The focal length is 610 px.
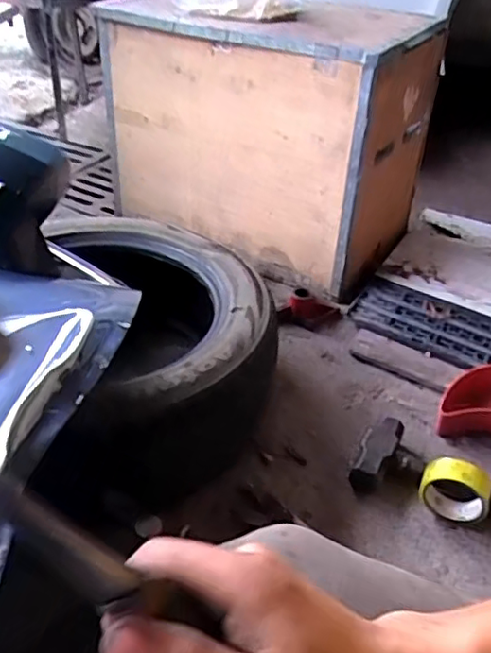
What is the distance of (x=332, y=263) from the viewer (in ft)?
4.341

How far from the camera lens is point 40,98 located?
223.5 centimetres

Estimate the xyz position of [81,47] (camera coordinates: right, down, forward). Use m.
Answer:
(-0.627, -1.070, 2.335)

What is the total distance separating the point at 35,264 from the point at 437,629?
0.606 m

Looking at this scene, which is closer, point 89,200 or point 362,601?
point 362,601

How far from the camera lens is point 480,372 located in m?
1.078

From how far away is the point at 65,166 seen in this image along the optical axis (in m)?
0.829

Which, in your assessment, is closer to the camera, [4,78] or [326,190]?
[326,190]

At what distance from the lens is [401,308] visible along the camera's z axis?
1300 millimetres

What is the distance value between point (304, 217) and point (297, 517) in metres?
0.644

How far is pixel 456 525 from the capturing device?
916mm

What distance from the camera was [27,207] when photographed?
0.732 metres

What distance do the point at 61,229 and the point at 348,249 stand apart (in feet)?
1.929

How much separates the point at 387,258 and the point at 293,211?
11.08 inches

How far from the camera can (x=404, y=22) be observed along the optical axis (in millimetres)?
1181

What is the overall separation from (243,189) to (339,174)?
9.52 inches

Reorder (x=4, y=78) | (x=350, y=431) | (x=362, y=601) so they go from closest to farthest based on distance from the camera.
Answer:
1. (x=362, y=601)
2. (x=350, y=431)
3. (x=4, y=78)

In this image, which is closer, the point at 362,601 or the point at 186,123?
the point at 362,601

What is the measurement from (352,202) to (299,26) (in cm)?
35.1

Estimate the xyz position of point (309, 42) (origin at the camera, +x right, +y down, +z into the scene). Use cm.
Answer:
(11.3, -50.1, 106.5)

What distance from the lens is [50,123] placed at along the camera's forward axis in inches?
86.00

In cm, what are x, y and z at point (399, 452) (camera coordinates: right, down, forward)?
(24.7, 20.2, 98.3)

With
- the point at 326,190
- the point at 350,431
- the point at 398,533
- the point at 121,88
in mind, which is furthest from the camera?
the point at 121,88
